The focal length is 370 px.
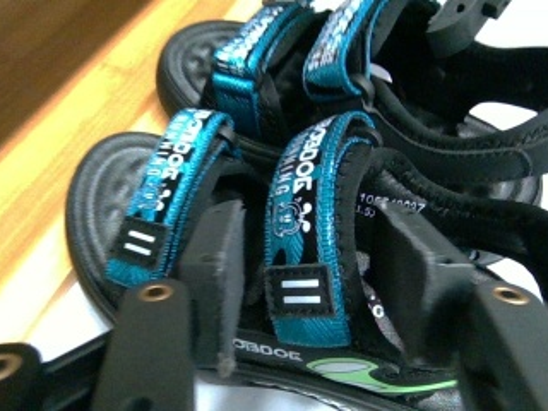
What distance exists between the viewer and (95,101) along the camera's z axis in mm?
203

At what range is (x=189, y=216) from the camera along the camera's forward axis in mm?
115

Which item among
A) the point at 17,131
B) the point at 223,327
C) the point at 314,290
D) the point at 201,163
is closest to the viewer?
the point at 223,327

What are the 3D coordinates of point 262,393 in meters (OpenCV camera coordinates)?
(-0.004, 0.074, 0.146)

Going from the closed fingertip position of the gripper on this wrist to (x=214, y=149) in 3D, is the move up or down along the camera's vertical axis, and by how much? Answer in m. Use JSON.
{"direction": "up", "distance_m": 0.026}

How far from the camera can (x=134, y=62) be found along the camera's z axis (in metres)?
0.217

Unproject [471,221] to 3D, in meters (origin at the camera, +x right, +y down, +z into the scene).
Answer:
(0.055, 0.005, 0.102)

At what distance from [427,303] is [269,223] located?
0.127 feet

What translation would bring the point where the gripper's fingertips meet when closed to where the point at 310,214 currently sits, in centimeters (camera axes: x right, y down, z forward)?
(-0.1, -0.5, -1.9)

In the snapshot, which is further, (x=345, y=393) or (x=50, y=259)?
(x=50, y=259)

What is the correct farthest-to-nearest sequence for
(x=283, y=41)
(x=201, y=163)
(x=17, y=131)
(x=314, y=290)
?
(x=17, y=131) > (x=283, y=41) > (x=201, y=163) > (x=314, y=290)

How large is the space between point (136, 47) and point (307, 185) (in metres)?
0.180

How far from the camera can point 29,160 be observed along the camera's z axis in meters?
0.184

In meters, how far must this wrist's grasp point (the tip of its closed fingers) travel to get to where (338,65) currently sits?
0.054

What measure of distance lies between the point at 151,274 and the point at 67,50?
0.588ft

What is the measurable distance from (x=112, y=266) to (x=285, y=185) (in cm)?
6.2

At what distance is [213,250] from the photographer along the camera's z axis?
0.074 meters

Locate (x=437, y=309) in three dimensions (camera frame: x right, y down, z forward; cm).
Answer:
(3.0, 1.9, 6.9)

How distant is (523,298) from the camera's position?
6.2 centimetres

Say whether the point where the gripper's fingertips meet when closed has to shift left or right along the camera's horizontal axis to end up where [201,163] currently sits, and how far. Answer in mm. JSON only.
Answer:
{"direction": "left", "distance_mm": 34}

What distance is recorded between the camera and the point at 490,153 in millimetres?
122

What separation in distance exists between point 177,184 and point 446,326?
8.4 cm

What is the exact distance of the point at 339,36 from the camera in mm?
123

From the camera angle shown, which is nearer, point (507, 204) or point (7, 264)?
point (507, 204)

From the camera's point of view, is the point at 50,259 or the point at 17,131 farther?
the point at 17,131

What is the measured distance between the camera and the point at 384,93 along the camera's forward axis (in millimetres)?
131

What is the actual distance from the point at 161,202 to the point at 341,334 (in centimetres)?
6.5
